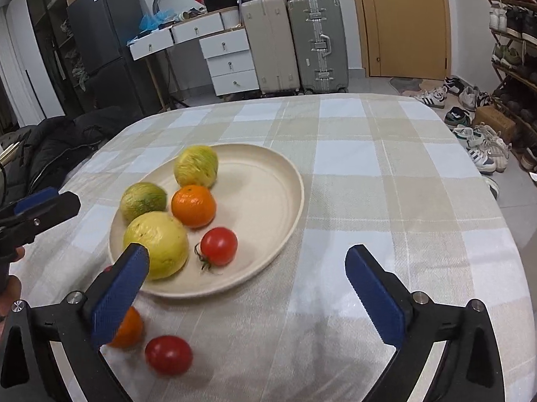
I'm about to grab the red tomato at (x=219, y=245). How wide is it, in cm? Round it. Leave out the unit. 3
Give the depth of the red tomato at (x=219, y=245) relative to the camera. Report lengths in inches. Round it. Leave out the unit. 7
